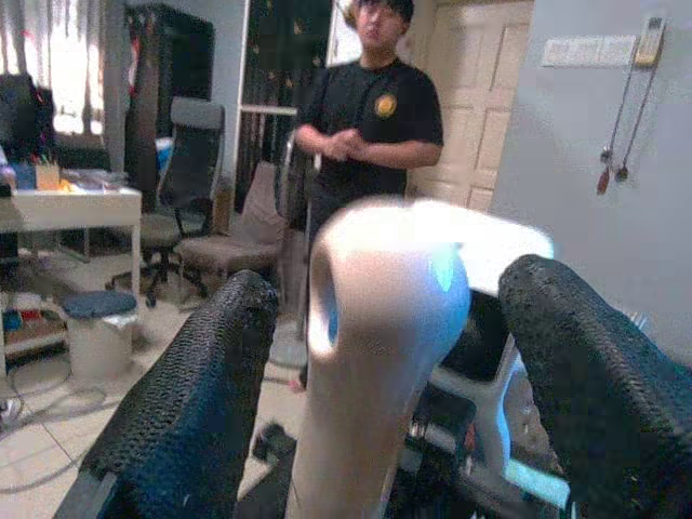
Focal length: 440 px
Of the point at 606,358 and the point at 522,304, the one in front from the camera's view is the point at 606,358.
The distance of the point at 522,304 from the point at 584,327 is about 0.018 m.
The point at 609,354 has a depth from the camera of 0.068 m.
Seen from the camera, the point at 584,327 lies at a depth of 0.074 m.
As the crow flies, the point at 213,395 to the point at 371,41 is 1.244 m.
